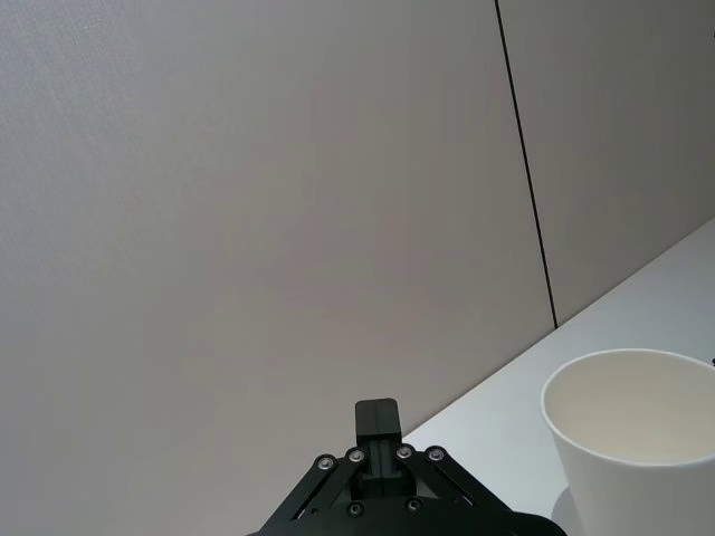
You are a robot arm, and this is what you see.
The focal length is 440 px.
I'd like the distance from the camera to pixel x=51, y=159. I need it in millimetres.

about 251 mm

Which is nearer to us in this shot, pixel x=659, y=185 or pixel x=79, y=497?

pixel x=79, y=497

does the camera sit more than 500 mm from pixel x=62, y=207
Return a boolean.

false

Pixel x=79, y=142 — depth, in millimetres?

about 257 mm

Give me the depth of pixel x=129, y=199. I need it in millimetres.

about 273 mm

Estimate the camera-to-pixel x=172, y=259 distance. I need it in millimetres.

about 290 mm

